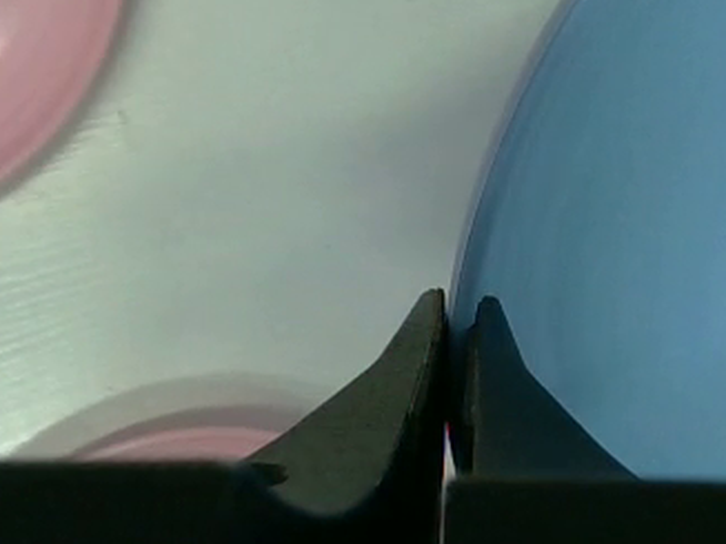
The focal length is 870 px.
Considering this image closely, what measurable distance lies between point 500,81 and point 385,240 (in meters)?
0.082

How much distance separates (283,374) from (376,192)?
0.079 metres

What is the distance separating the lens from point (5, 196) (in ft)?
1.039

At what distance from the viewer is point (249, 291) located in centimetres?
34.0

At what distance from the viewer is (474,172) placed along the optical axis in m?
0.356

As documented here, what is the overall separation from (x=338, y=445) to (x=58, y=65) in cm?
26.4

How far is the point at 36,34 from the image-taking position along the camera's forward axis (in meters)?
0.311

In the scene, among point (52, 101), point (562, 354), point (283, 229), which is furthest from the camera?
point (283, 229)

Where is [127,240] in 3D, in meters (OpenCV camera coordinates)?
(-0.083, -0.012, 0.328)

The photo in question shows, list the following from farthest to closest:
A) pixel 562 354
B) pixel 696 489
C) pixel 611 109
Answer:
pixel 562 354
pixel 611 109
pixel 696 489

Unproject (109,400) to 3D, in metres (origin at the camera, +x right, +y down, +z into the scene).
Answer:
(-0.089, 0.046, 0.333)

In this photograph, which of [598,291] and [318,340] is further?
[318,340]

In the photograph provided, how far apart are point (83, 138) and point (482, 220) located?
0.225 metres

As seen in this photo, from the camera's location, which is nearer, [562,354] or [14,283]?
[562,354]

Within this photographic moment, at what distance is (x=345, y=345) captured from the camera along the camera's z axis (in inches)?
13.84

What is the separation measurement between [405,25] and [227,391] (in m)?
0.157

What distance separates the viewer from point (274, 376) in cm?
34.6

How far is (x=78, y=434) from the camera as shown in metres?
0.332

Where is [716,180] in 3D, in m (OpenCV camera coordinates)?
(0.068, -0.017, 0.160)

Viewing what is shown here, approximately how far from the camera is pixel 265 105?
33.3 centimetres

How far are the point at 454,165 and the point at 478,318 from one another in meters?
0.231

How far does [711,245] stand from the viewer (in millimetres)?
167

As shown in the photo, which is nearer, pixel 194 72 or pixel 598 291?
pixel 598 291
